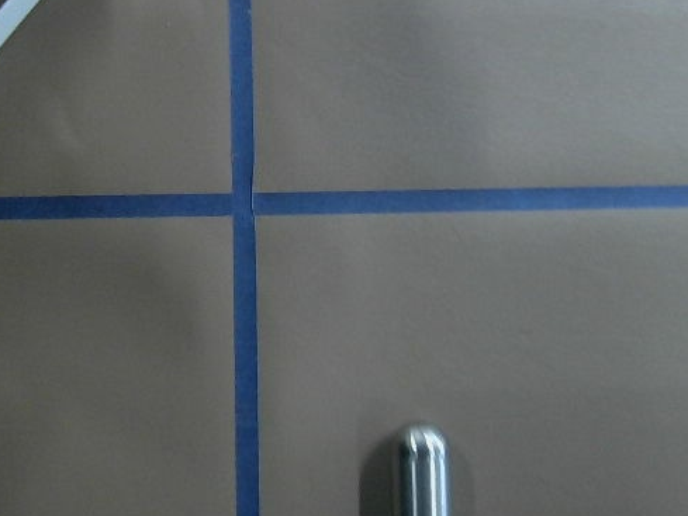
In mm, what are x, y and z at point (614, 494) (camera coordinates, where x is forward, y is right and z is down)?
(277, 116, 101)

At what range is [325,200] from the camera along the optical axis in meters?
0.284

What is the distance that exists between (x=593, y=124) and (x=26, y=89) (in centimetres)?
24.6

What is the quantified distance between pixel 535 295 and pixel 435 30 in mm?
124

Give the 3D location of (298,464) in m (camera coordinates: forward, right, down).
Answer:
(0.276, -0.019, 0.088)

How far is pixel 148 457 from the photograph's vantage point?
10.82 inches

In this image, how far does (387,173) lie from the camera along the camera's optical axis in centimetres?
28.5

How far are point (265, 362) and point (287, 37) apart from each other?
0.141 metres

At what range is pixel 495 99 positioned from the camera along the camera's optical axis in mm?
288

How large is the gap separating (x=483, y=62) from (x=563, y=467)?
17.9 centimetres

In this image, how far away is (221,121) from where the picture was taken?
28.5 cm

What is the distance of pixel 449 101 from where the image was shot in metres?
0.288

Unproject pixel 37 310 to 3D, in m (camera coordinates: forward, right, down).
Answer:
(0.278, -0.131, 0.022)

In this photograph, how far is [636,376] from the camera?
28.1 cm

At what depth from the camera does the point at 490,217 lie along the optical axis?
0.285 metres

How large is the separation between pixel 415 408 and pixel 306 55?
160mm

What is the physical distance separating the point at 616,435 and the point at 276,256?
0.542 feet

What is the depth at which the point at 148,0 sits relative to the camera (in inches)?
11.33
